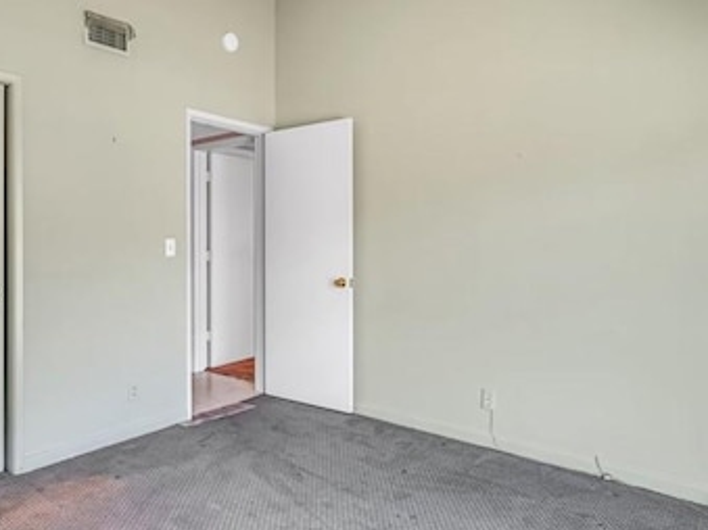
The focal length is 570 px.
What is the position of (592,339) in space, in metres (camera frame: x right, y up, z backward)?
(1.21, -0.38, -3.17)

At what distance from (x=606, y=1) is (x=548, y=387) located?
6.69ft

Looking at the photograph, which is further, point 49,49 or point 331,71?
point 331,71

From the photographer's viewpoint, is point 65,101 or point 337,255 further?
point 337,255

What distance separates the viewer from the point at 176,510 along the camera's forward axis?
8.24 ft

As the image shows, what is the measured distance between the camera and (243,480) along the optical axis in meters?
2.86

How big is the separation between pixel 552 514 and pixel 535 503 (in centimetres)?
10

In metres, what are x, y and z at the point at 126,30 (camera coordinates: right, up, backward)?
(-1.37, 1.40, -3.16)

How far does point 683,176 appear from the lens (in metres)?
2.88

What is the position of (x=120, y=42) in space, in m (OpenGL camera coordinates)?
(-1.39, 1.32, -3.13)

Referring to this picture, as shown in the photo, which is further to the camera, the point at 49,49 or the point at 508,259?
the point at 508,259

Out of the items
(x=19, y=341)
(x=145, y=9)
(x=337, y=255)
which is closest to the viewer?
(x=19, y=341)

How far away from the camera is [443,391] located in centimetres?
364

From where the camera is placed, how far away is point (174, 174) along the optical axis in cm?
351

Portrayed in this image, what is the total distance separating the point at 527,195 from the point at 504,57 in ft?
2.62

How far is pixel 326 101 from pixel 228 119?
2.36 ft

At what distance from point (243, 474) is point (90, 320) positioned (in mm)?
1211

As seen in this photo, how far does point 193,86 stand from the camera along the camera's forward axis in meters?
3.62

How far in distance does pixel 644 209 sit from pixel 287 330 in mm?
2404

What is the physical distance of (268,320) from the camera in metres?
4.32

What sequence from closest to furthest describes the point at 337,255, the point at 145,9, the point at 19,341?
the point at 19,341 < the point at 145,9 < the point at 337,255

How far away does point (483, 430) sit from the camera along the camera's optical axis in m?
3.52

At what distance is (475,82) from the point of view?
342 cm
